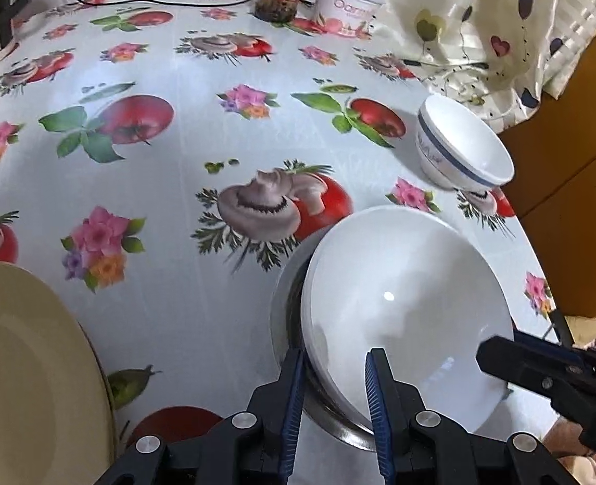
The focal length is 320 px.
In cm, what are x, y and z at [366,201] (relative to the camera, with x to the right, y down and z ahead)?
(5.4, -3.3, 25.1)

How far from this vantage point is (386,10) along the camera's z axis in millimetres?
513

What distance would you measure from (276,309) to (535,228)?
1015 mm

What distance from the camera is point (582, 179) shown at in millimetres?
638

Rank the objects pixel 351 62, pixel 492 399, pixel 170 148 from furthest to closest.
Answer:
pixel 351 62
pixel 170 148
pixel 492 399

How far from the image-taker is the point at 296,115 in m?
0.284

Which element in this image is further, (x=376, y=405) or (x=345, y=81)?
(x=345, y=81)

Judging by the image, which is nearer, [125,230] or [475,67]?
[125,230]

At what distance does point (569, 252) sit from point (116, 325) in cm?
106.5

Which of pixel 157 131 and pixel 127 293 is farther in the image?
pixel 157 131

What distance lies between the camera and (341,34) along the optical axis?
444 mm

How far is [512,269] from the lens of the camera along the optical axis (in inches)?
10.77

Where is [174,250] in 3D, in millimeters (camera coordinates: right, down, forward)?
(-75, 4, 184)

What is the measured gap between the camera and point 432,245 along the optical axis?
0.159m

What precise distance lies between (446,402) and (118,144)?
0.275m

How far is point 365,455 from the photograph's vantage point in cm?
15.0

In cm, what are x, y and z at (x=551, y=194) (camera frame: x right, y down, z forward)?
(76.0, -17.4, 74.3)

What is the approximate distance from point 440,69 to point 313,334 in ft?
2.103

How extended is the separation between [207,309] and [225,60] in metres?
0.275

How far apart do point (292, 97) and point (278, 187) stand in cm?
12.4

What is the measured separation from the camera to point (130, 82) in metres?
0.251

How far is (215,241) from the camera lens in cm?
19.5

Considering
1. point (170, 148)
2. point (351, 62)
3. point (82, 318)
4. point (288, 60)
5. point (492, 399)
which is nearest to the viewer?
point (492, 399)
